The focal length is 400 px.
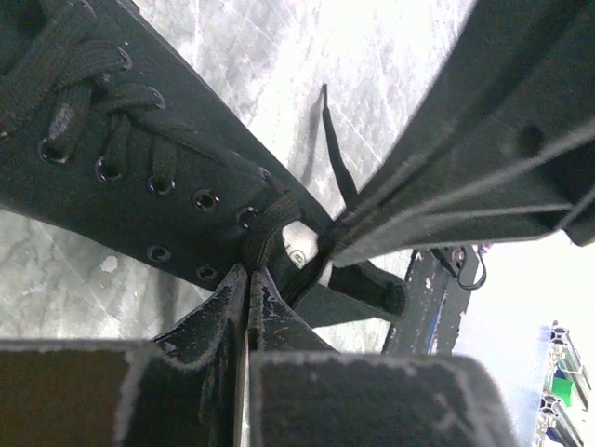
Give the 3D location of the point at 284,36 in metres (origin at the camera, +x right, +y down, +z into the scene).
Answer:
(-0.008, -0.111, 0.240)

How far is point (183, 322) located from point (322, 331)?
0.614ft

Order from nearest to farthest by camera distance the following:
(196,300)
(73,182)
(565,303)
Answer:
(73,182) < (196,300) < (565,303)

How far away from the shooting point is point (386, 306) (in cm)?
19.4

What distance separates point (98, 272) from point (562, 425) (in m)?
0.85

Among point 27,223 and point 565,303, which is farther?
point 565,303

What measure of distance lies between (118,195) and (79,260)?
4.9 cm

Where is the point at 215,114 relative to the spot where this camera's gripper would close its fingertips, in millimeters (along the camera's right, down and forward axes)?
(-16, -63, 13)

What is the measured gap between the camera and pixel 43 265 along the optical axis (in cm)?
14.5

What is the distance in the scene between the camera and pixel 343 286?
0.19m

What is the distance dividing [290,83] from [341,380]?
0.23 m

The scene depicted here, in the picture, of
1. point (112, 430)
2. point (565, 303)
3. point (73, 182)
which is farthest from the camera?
point (565, 303)

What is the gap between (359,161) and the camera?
29.7 centimetres

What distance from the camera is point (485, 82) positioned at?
0.11 metres

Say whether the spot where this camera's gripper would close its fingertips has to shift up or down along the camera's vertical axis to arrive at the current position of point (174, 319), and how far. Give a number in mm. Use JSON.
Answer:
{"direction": "down", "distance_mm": 27}

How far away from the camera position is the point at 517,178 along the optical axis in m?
0.13

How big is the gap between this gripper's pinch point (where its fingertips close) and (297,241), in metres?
0.02

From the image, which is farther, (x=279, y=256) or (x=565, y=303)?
(x=565, y=303)

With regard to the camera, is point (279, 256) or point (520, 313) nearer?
point (279, 256)

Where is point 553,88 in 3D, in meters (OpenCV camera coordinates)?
(0.056, -0.030, 0.092)

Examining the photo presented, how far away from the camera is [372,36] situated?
12.15 inches

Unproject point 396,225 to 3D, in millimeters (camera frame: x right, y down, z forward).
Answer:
(33, 1, 136)

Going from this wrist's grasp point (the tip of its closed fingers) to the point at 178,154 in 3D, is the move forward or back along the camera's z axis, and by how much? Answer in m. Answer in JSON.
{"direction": "back", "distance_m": 0.020}

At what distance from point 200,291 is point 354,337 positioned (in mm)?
141

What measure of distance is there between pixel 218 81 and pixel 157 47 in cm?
6.2

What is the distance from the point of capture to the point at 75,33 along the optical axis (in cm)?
11.1

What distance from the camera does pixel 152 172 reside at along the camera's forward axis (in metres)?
0.13
